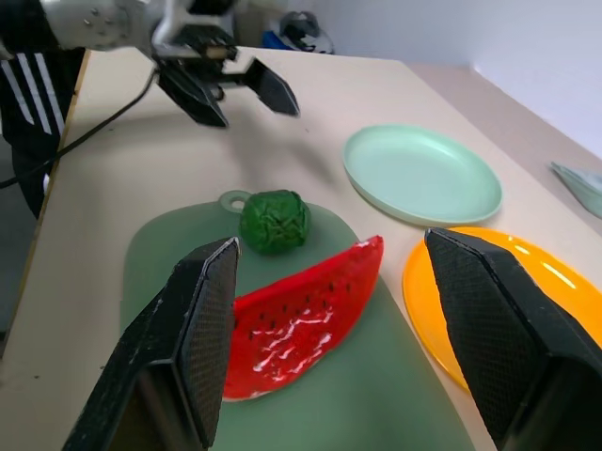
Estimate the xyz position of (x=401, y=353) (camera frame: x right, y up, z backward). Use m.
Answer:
(0.080, -0.099, -0.284)

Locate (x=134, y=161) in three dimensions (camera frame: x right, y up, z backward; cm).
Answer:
(-17.3, 6.9, -39.5)

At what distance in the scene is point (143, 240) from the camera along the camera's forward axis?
1.061 ft

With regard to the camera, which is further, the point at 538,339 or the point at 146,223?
the point at 146,223

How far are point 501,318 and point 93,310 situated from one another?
28.0 cm

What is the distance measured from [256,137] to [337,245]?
19.5cm

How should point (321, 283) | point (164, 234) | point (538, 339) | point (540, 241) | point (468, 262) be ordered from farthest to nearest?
point (540, 241) > point (164, 234) > point (321, 283) > point (468, 262) > point (538, 339)

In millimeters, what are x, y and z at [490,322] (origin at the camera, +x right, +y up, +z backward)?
(37, -19, -70)

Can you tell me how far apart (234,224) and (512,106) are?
25.19 inches

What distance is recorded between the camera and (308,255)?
13.45 inches

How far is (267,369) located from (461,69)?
829 mm

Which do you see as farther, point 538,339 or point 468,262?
point 468,262

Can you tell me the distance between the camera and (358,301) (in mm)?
261

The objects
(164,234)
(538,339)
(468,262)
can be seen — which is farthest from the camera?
(164,234)

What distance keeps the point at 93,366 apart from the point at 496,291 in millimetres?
258

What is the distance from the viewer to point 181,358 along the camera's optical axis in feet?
0.197

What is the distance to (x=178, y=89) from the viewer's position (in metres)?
0.276

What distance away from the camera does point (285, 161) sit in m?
0.442

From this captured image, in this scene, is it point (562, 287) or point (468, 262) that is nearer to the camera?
point (468, 262)

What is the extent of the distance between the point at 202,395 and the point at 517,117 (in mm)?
777

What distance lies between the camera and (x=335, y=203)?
402 millimetres

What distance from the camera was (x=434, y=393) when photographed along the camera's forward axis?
0.265 metres

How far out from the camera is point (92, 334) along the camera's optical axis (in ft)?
0.848
